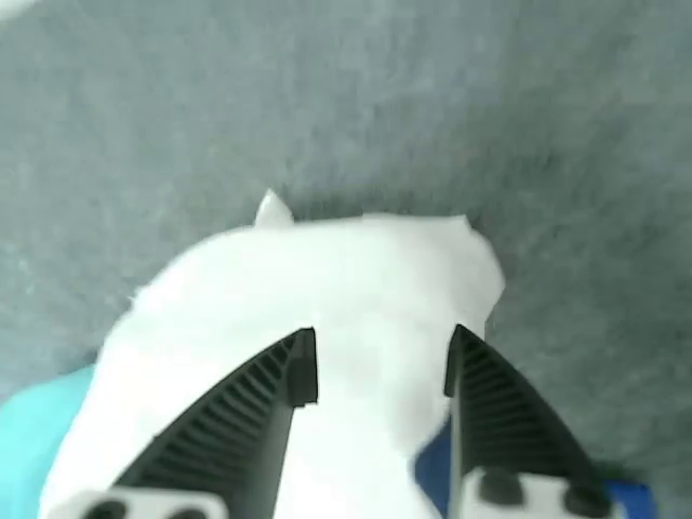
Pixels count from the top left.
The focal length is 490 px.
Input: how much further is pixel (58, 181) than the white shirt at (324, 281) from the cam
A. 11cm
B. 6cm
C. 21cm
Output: A
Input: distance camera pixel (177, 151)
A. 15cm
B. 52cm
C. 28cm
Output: C
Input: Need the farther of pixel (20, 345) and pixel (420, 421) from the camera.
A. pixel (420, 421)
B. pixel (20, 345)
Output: B
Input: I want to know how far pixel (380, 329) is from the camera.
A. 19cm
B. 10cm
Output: A
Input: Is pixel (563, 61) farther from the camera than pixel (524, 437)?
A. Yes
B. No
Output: A
